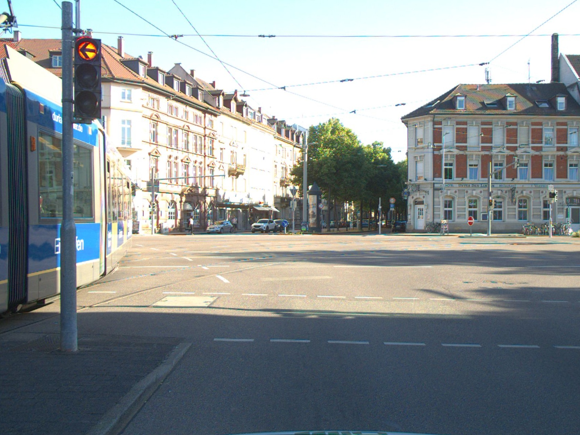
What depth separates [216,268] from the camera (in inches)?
607

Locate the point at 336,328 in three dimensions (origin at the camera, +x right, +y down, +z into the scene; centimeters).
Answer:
(63, 142, 785)

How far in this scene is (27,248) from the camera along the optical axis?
755 centimetres

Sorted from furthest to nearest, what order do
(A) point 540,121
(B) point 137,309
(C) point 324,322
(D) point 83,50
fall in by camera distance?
(A) point 540,121 → (B) point 137,309 → (C) point 324,322 → (D) point 83,50

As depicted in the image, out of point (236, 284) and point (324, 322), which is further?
point (236, 284)

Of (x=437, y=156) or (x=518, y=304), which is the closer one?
(x=518, y=304)

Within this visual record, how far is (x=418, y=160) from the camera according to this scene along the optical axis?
58.8m

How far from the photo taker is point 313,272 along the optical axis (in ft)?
49.5

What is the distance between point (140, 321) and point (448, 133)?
53.6m

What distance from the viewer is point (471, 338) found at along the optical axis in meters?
7.32

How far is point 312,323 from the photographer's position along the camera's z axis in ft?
26.5

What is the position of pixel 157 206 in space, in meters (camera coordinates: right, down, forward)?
(-14.16, -1.11, 63.07)

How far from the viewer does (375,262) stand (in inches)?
712

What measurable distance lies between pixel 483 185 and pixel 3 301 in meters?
55.0

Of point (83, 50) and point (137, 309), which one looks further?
point (137, 309)

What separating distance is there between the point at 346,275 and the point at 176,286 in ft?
14.4

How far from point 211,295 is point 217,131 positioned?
2673 inches

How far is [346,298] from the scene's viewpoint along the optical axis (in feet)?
34.7

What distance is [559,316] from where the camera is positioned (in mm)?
9002

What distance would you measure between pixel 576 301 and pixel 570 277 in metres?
4.18

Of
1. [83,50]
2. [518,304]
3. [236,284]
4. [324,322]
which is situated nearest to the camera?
[83,50]

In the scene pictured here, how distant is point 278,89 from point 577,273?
35.1ft

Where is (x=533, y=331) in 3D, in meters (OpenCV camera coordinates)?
(3.28, 1.46, 7.79)
